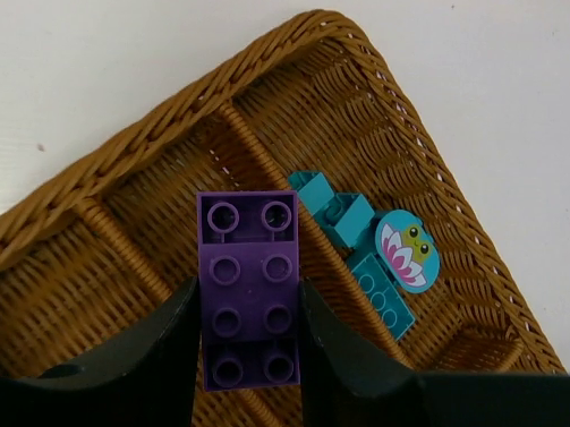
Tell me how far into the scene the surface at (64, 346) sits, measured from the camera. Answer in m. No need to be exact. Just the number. 0.24
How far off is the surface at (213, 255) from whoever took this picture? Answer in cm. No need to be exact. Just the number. 14
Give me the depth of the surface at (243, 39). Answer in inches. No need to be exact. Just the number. 12
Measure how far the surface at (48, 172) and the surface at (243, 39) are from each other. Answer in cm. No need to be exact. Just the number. 15
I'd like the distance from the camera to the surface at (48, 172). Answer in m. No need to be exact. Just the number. 0.25
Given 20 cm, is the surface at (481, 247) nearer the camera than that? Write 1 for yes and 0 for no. 0
